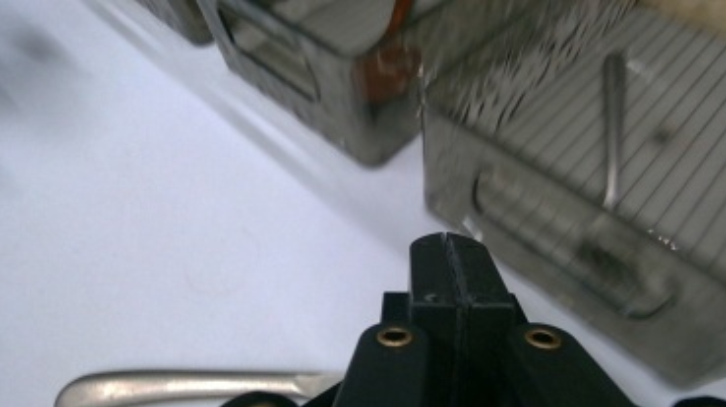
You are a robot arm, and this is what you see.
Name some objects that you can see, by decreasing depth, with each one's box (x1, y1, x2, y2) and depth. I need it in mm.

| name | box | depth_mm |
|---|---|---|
| metal utensil | [602, 51, 626, 210] | 280 |
| gray plastic basket | [201, 0, 535, 165] | 191 |

